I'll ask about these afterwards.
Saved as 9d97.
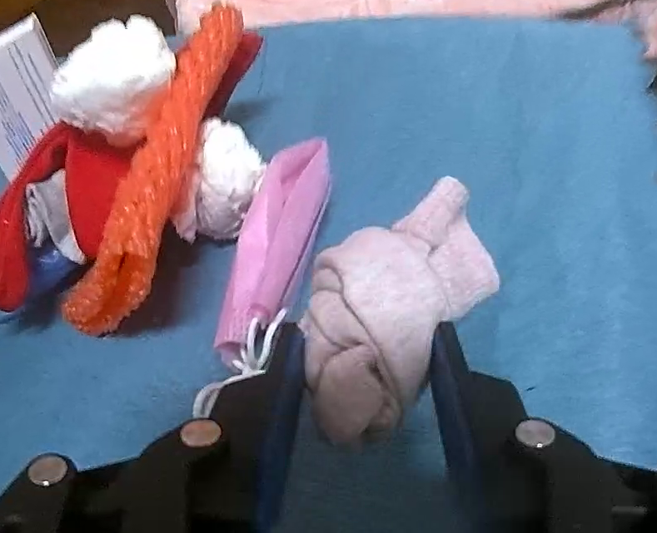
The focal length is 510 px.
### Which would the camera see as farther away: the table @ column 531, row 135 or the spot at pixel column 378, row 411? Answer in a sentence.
The table @ column 531, row 135 is further away.

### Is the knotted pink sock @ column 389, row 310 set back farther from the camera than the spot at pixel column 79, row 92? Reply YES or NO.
NO

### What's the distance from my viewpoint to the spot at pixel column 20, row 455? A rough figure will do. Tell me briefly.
Estimated at 181 mm.

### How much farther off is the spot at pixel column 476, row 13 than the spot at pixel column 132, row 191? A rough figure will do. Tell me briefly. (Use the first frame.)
About 338 mm further away.

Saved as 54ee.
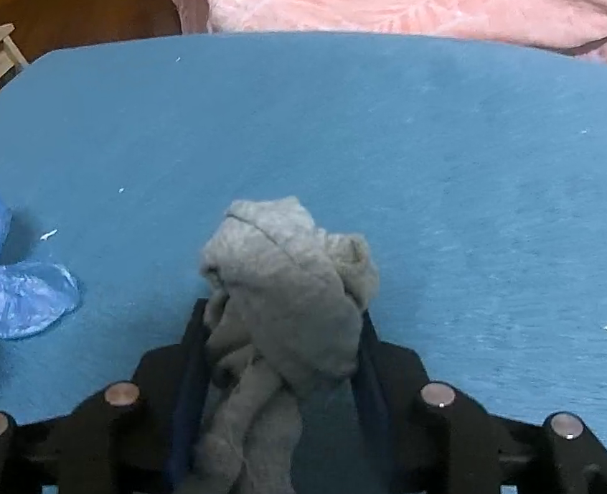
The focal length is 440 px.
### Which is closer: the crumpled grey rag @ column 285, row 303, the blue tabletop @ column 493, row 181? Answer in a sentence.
I'd say the crumpled grey rag.

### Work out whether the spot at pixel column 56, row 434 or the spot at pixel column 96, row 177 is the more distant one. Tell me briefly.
Farther: the spot at pixel column 96, row 177

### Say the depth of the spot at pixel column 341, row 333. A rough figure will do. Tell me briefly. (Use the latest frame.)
95 mm, roughly.

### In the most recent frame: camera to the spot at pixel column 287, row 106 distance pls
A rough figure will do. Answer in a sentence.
The depth is 247 mm.

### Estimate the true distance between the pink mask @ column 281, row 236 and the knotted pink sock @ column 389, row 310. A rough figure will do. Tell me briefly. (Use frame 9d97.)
Approximately 84 mm.

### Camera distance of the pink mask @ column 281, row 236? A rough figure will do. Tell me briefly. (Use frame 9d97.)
189 mm.

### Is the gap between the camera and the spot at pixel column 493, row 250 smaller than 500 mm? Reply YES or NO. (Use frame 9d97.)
YES

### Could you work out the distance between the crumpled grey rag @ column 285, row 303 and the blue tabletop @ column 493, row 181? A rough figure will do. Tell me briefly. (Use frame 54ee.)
Looks like 142 mm.

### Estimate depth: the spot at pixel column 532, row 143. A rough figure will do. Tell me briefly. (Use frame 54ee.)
About 205 mm.

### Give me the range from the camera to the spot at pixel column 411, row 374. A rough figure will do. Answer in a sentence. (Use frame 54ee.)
The depth is 88 mm.

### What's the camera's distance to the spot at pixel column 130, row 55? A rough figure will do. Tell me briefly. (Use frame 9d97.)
Approximately 176 mm.

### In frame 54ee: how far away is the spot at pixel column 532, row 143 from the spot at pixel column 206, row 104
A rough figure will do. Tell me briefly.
Straight line: 193 mm.

